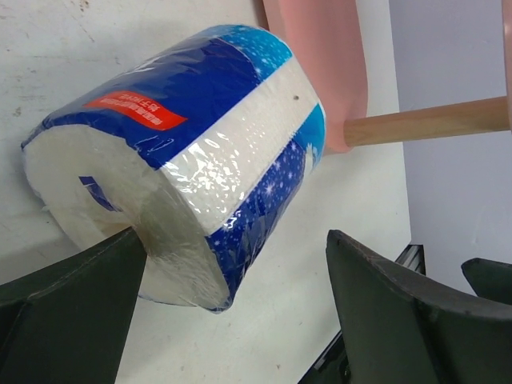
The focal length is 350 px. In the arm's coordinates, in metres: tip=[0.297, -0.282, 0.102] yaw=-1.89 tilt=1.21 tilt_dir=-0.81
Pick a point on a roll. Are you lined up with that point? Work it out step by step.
Roll: at (177, 155)
Going straight down, the gripper lands at: (235, 235)
Error right in the image ≈ -0.044 m
Error up in the image ≈ 0.027 m
Image right, in the arm's axes = (cos(yaw), sin(yaw)) = (cos(-1.89), sin(-1.89)) = (-0.314, -0.949)
Image up, in the arm's axes = (-sin(yaw), cos(yaw)) = (0.949, -0.314)
Move = error right · image right + error up · image up = -0.044 · (-0.314, -0.949) + 0.027 · (0.949, -0.314) = (0.039, 0.033) m
New position = tip + move = (0.297, -0.282) + (0.039, 0.033) = (0.336, -0.249) m
Length of the move = √(0.039² + 0.033²) = 0.051 m
Lined up (within 0.02 m)? 0.051 ≥ 0.02, so no
